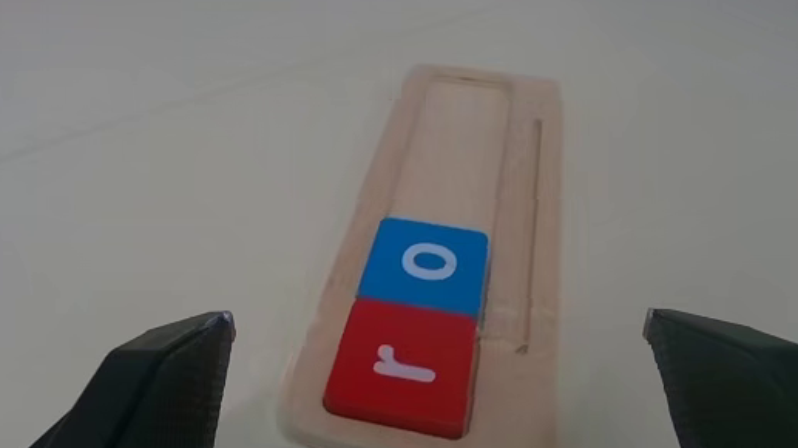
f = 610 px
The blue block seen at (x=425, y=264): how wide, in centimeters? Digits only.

3.1

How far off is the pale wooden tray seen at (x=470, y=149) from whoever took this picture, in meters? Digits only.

0.212

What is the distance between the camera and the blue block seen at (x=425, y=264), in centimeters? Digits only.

16.2

